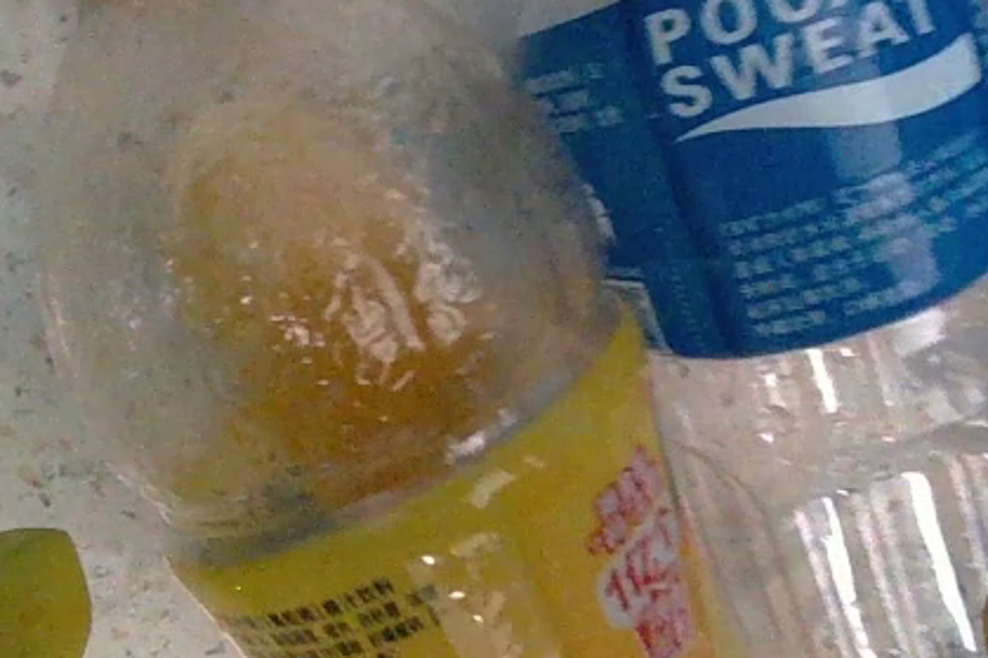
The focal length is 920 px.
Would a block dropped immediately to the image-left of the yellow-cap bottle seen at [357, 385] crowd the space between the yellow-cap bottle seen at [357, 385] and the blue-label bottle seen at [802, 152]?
No.

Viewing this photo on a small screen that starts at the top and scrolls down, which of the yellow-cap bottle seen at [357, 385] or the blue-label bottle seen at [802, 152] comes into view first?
The blue-label bottle.

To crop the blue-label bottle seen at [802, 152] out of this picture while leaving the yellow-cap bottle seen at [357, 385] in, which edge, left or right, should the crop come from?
Right.

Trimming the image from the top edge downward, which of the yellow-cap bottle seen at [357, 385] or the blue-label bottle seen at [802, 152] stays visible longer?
The yellow-cap bottle.

